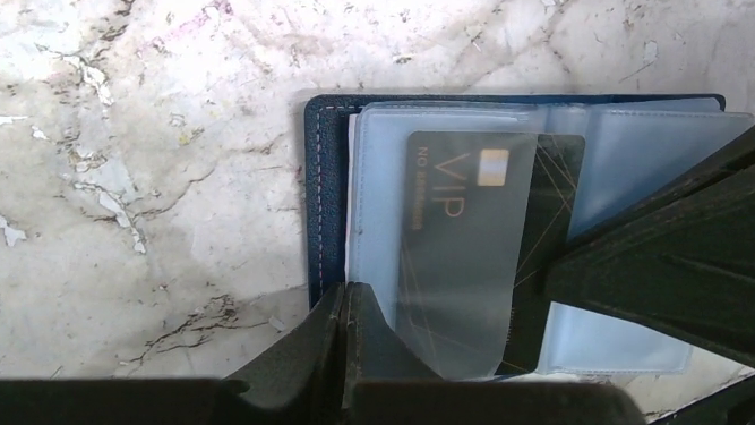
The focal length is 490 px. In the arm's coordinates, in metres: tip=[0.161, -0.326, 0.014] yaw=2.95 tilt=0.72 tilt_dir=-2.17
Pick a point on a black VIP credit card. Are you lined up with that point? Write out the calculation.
Black VIP credit card: at (490, 180)
Spot straight below the gripper: (340, 286)
Offset right in the picture: about 0.044 m
Offset up in the picture: about 0.033 m
Picture right, in the arm's axes = (cos(yaw), sin(yaw)) = (cos(2.95), sin(2.95)) = (-0.982, 0.190)
Picture up, in the arm's axes = (-sin(yaw), cos(yaw)) = (-0.190, -0.982)
Move = offset right * picture right + offset up * picture up = 0.044 * (-0.982, 0.190) + 0.033 * (-0.190, -0.982) = (-0.049, -0.024) m
New position = tip + move = (0.161, -0.326) + (-0.049, -0.024) = (0.112, -0.350) m
Length of the move = sqrt((-0.049)^2 + (-0.024)^2) = 0.055 m
Lined up (within 0.02 m)? 0.055 >= 0.02, so no
